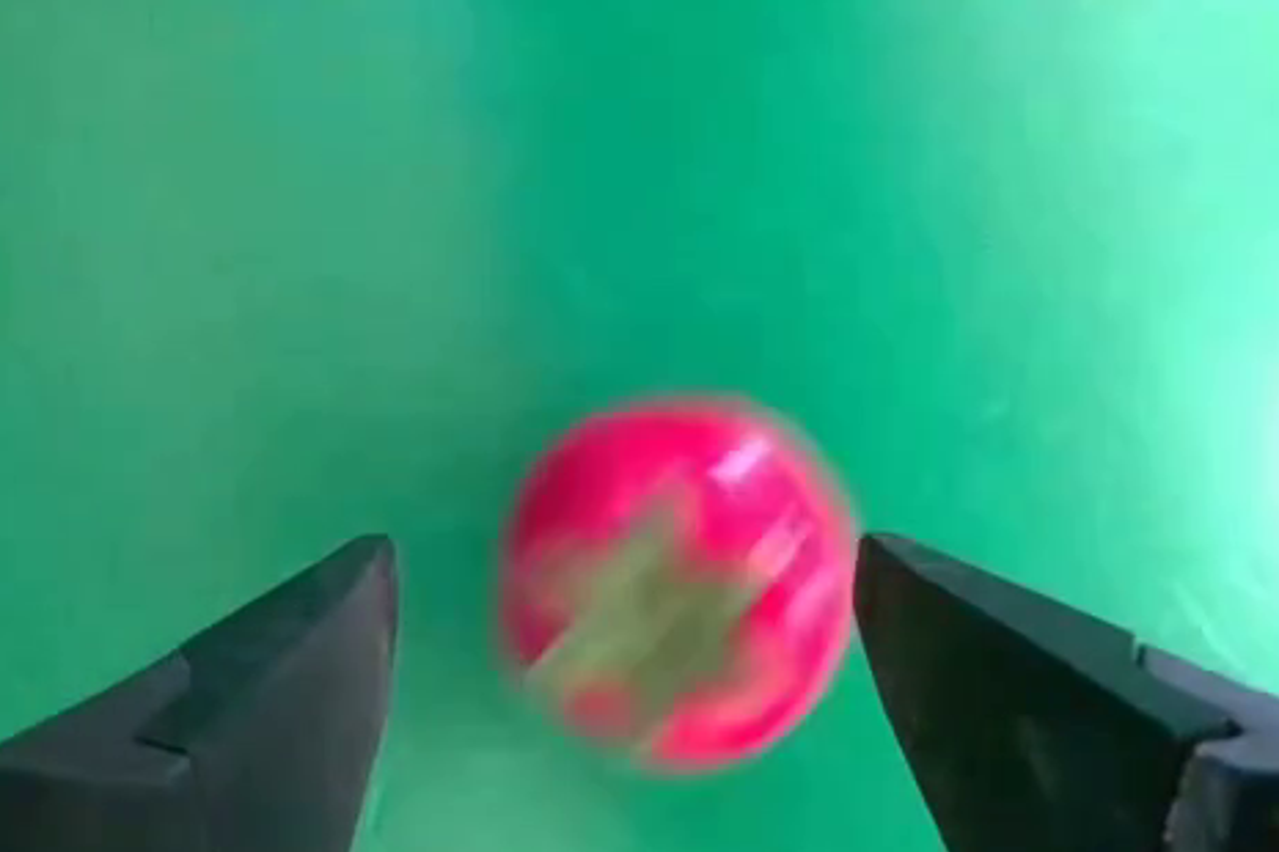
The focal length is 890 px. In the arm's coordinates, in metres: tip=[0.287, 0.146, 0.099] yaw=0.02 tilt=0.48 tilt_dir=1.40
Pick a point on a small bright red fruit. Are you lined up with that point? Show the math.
Small bright red fruit: pixel (678, 584)
Where the gripper would land: (595, 549)
Offset right in the image ≈ 0.014 m
Offset up in the image ≈ -0.005 m
Image right, in the arm's axes = (cos(yaw), sin(yaw)) = (cos(0.02), sin(0.02)) = (1.000, 0.020)
Image up, in the arm's axes = (-sin(yaw), cos(yaw)) = (-0.020, 1.000)
Move = offset right * image right + offset up * image up = 0.014 * (1.000, 0.020) + (-0.005) * (-0.020, 1.000) = (0.014, -0.005) m
Target = tip + move = (0.287, 0.146) + (0.014, -0.005) = (0.301, 0.141) m
Distance to move = sqrt(0.014^2 + (-0.005)^2) = 0.015 m
Lined up (within 0.02 m)? 0.015 < 0.02, so yes
